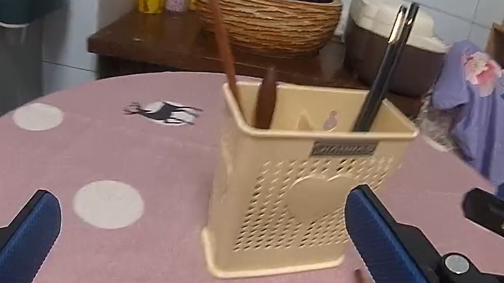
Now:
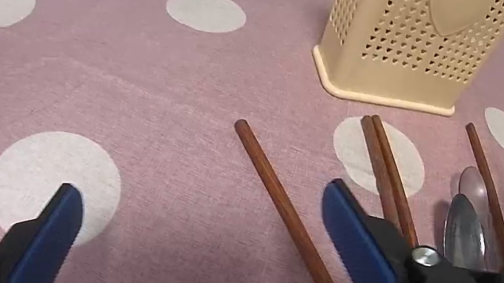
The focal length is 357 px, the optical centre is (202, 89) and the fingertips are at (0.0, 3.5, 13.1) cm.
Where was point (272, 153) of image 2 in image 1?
out of view
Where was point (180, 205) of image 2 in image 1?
out of view
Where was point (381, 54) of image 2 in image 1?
[253, 245]
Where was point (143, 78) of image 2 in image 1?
out of view
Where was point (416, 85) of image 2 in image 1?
[296, 255]
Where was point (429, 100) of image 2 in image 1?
[313, 260]
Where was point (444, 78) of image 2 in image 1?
[322, 245]
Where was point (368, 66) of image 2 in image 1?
[243, 254]
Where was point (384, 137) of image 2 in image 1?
out of view
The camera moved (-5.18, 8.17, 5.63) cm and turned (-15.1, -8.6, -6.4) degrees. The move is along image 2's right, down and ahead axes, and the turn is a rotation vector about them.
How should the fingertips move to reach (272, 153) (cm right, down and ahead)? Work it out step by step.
Match in image 1: out of view, so can't triangulate
Depth ~ 19.7 cm
Right of the camera ~ 4.0 cm
Down from the camera ~ 3.6 cm
Offset = (right, down, depth) - fingertips = (4.0, 3.6, 19.7) - (0.0, 3.5, 13.1) = (4.0, 0.1, 6.6) cm
Would the fingertips close on that exact spot? no
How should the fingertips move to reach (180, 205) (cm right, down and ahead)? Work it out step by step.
Match in image 1: out of view, so can't triangulate
Depth ~ 16.5 cm
Right of the camera ~ -1.0 cm
Down from the camera ~ 5.6 cm
Offset = (right, down, depth) - fingertips = (-1.0, 5.6, 16.5) - (0.0, 3.5, 13.1) = (-1.0, 2.1, 3.4) cm
Would the fingertips close on that exact spot? no
